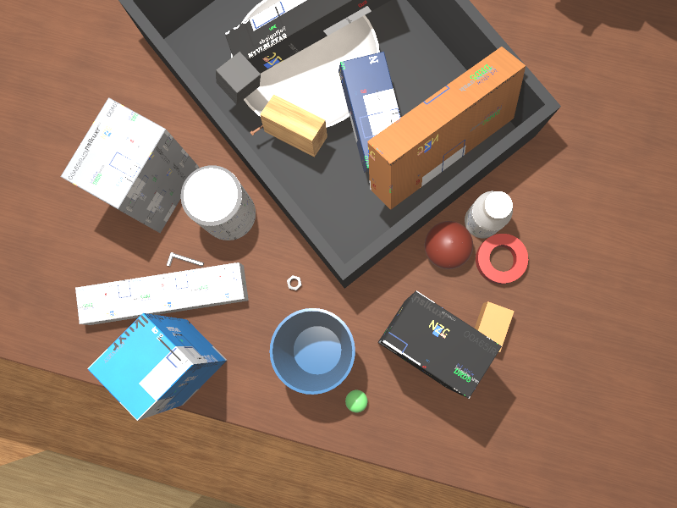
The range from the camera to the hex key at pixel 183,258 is 92 cm.
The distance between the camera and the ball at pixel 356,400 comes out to 88 cm.
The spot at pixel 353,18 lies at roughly 86 cm from the camera.
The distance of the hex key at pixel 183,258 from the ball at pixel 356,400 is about 27 cm.
